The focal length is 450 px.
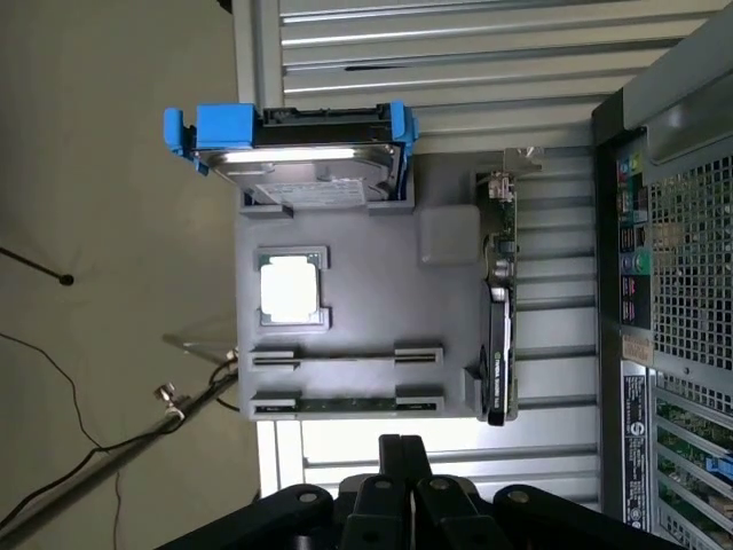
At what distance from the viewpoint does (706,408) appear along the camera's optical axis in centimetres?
26.5

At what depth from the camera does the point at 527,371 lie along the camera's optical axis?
0.36m

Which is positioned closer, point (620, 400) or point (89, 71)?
point (620, 400)

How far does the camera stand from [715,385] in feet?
0.79

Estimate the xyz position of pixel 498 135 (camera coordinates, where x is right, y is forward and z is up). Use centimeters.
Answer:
(10.6, 35.8, 11.5)

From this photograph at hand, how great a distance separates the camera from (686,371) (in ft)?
0.87

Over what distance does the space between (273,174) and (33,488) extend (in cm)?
147.4

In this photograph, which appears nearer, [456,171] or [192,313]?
[456,171]

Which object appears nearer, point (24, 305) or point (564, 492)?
point (564, 492)

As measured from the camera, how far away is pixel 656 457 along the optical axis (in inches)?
12.89

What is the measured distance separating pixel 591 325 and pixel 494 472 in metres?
0.14

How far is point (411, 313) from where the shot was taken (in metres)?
0.35

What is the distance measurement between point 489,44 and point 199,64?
1096 millimetres

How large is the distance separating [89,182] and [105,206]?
82 mm

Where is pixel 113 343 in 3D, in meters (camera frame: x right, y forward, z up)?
(-0.689, 1.225, -0.172)

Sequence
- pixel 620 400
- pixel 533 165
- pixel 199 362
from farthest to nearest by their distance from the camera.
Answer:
pixel 199 362 > pixel 620 400 > pixel 533 165

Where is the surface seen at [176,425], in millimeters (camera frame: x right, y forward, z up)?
(-220, 523, -170)

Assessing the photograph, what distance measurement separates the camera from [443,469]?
1.178 ft

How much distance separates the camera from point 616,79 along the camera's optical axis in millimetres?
351

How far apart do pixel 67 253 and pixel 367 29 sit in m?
1.21

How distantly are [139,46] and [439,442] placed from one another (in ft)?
4.43

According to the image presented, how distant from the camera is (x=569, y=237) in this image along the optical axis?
356mm

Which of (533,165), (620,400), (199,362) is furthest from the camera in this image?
(199,362)
